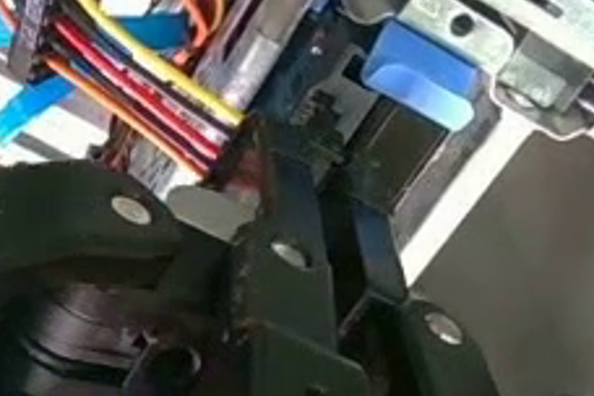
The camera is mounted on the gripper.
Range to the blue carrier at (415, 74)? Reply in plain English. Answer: From where the picture was taken, the blue carrier at (415, 74) is about 149 mm away.
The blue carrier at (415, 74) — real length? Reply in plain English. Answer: Along its longest axis, the blue carrier at (415, 74) measures 17 mm.
